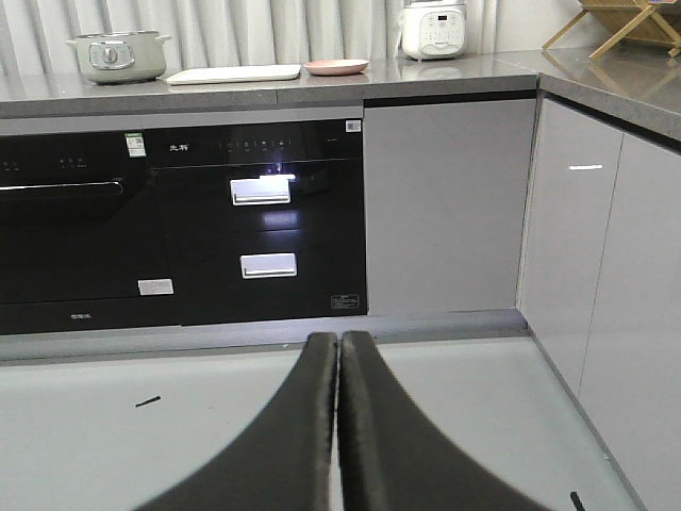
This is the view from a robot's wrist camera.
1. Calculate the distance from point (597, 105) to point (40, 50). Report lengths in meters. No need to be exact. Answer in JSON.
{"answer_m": 1.89}
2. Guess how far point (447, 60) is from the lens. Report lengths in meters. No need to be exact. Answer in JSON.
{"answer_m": 1.78}
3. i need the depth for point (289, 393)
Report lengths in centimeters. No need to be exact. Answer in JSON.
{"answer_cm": 9}
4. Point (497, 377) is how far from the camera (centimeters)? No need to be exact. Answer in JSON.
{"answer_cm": 154}
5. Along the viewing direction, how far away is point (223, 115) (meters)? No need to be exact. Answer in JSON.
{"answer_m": 1.41}
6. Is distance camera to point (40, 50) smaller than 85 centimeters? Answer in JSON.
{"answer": false}
